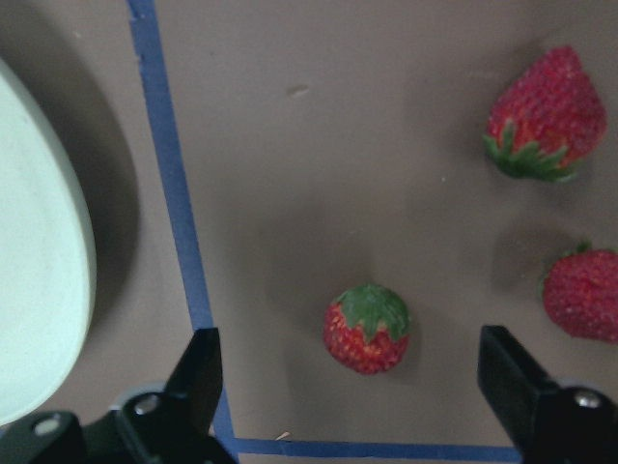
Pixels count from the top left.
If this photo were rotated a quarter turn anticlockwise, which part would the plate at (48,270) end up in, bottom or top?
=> bottom
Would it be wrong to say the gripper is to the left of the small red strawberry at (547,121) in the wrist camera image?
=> no
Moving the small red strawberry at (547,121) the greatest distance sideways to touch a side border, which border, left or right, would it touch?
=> left
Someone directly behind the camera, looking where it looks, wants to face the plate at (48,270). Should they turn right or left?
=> left
